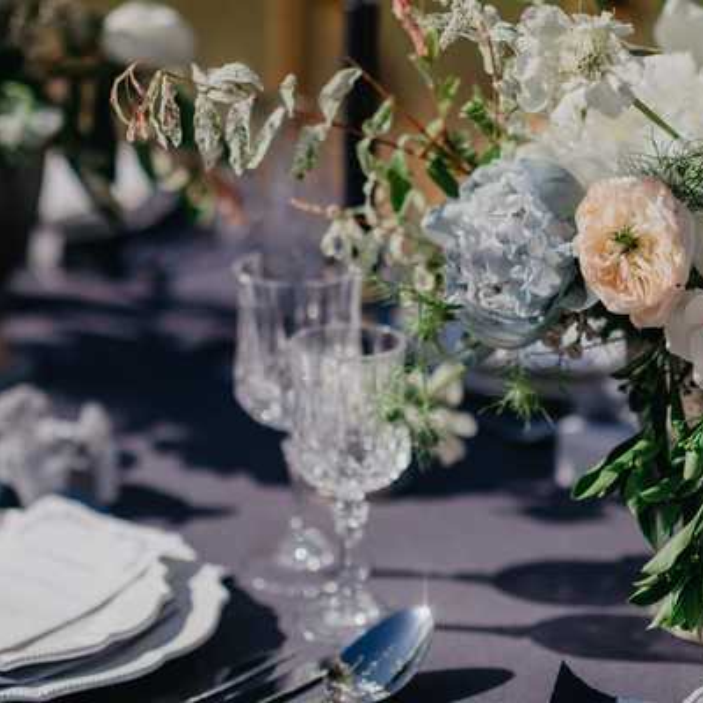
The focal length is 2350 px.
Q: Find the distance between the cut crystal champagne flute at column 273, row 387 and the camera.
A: 52.9 in
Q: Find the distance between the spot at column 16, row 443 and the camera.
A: 55.1 in
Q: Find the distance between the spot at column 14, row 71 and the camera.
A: 60.5 in
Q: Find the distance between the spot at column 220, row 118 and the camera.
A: 44.3 in
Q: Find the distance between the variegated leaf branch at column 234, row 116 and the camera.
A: 43.9 in
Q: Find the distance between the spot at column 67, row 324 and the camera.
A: 67.4 in
